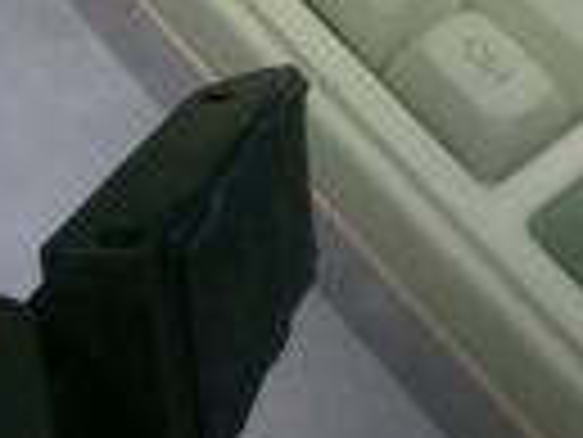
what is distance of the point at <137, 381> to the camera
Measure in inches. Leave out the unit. 2.9
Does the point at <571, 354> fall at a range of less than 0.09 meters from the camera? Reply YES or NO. NO
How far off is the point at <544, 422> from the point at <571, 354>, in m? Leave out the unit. 0.011
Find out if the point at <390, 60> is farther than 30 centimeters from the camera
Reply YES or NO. NO
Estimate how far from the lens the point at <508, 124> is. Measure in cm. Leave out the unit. 13.1
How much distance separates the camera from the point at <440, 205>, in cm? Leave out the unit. 13.2
